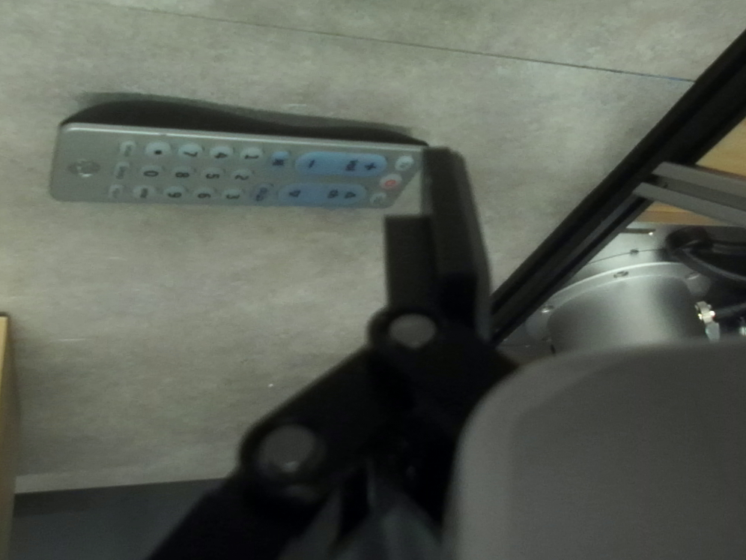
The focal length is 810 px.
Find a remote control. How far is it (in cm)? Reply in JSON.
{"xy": [147, 151], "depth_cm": 30.3}
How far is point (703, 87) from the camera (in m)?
0.368
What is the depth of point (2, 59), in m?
0.289
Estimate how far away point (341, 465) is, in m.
0.098
